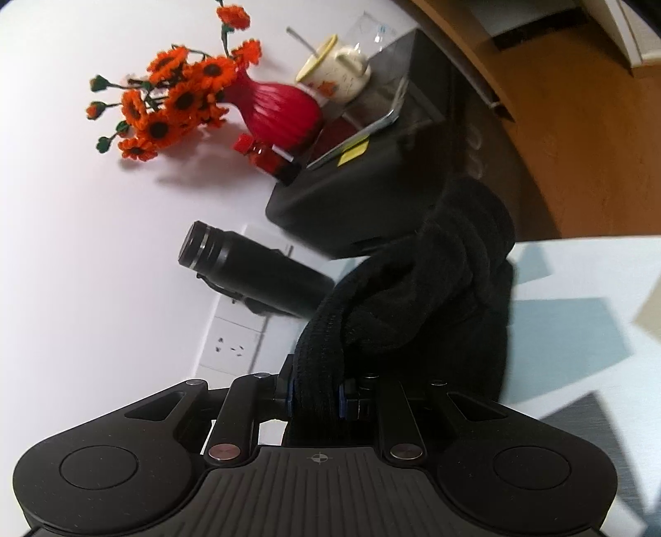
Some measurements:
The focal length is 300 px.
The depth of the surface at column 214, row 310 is 48.4 cm.
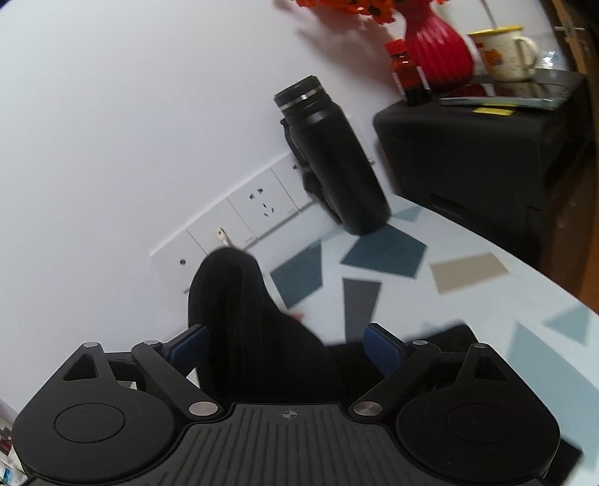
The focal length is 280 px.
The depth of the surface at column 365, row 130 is 43.1 cm.
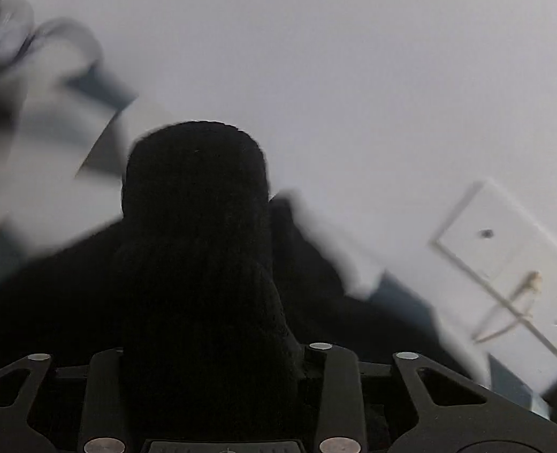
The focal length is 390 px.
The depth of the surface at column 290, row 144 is 47.8 cm.
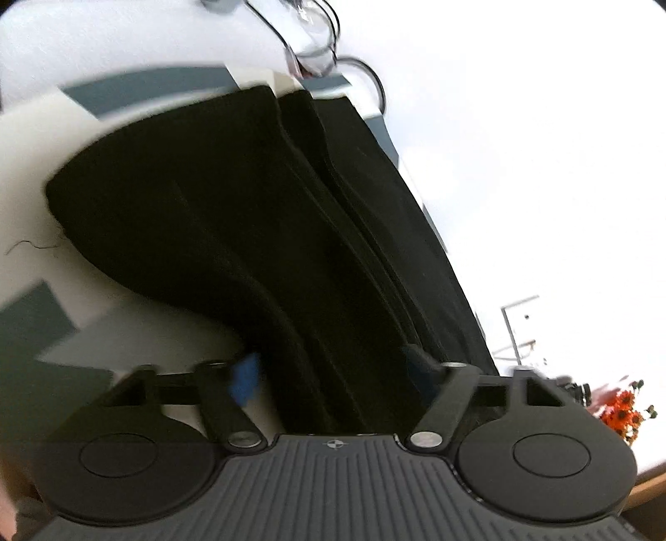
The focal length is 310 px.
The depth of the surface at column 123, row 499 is 3.5 cm.
